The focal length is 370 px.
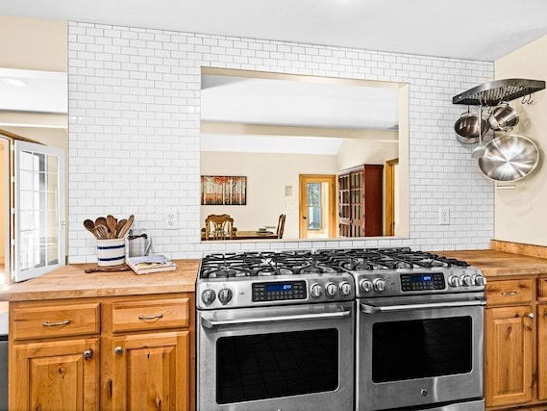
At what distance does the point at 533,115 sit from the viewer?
246cm

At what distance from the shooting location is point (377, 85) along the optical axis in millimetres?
2700

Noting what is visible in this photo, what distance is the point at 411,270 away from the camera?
6.18 ft

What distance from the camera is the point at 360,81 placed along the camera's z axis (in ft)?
8.65

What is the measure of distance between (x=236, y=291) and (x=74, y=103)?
153 centimetres

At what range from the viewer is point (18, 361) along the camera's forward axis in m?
1.54

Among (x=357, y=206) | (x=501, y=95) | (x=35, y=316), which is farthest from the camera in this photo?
(x=357, y=206)

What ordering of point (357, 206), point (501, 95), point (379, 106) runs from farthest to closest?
1. point (357, 206)
2. point (379, 106)
3. point (501, 95)

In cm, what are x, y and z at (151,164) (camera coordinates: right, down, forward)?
(-77, -26, 231)

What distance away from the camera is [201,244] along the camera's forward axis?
2.39 metres

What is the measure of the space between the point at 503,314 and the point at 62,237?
460 cm

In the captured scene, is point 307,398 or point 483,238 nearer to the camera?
point 307,398

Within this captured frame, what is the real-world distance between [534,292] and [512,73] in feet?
5.09

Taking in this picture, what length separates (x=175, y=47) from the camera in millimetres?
2341

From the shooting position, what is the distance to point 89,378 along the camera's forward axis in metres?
1.61

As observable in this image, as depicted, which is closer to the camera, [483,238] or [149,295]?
[149,295]

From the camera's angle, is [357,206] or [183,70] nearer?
[183,70]

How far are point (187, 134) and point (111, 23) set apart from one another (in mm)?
791

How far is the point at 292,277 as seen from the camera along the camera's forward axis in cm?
175

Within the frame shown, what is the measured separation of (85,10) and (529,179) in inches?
117

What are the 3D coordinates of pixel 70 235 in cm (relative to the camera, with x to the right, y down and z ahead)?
(-123, 18, 223)

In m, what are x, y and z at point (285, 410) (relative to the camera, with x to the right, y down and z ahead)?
(0.05, 0.96, 1.72)

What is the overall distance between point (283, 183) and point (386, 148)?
2.39 meters
